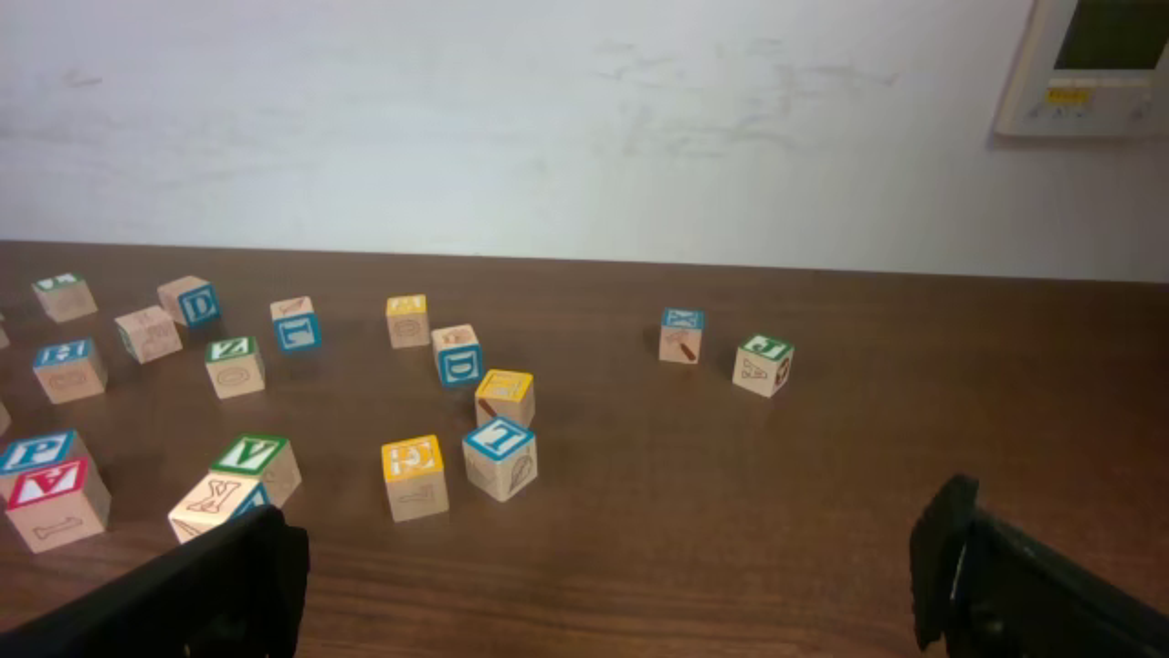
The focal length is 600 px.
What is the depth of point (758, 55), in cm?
53.9
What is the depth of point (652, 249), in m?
0.638
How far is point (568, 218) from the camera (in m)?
0.626
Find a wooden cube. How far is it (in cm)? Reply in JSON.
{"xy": [411, 457], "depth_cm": 32.4}
